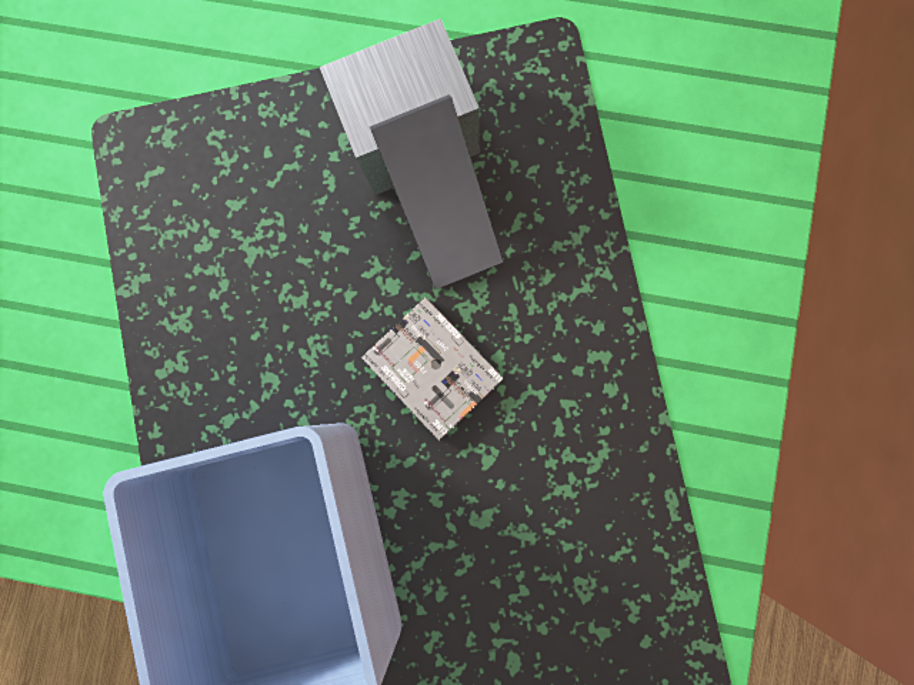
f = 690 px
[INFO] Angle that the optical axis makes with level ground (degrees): 84
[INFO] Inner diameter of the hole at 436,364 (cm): 0.8
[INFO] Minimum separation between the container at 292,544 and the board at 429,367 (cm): 4.1
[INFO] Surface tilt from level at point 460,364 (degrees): 0
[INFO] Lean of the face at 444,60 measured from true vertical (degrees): 90
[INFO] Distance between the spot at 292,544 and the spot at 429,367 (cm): 16.2
